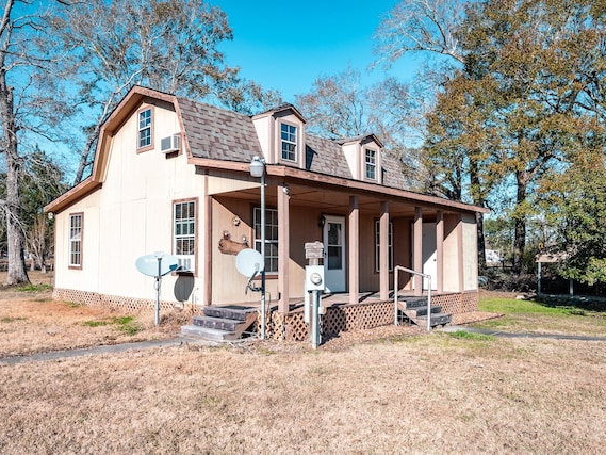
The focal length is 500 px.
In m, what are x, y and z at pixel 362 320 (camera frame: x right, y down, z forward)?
(1.19, 1.85, 9.92)

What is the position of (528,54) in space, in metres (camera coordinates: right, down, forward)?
(8.08, -6.18, 17.89)

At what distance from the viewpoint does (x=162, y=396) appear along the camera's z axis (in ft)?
17.0

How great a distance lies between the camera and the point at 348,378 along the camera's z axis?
6.09 metres

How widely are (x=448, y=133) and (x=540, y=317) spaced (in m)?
9.58

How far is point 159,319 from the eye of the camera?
9.77 m

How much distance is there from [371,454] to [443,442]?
68 centimetres

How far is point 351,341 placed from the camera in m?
8.67

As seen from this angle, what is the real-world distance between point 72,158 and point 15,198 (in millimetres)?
4883

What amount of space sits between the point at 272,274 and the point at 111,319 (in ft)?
12.0

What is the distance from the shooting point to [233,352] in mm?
7498

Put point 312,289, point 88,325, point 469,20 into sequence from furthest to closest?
1. point 469,20
2. point 88,325
3. point 312,289

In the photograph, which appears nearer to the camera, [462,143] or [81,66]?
[462,143]

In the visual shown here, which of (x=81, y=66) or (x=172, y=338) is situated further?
(x=81, y=66)

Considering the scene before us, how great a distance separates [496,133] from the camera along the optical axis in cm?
1867

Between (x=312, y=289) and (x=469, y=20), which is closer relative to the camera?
(x=312, y=289)

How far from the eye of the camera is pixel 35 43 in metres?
22.6

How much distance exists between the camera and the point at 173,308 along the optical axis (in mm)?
10397

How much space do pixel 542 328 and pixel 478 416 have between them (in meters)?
6.95

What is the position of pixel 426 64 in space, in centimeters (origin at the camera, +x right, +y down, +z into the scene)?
(594, -784, 2394)

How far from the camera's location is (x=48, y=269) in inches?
1430

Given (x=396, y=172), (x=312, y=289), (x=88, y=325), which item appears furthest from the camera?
(x=396, y=172)

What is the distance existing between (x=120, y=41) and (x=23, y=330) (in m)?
21.7
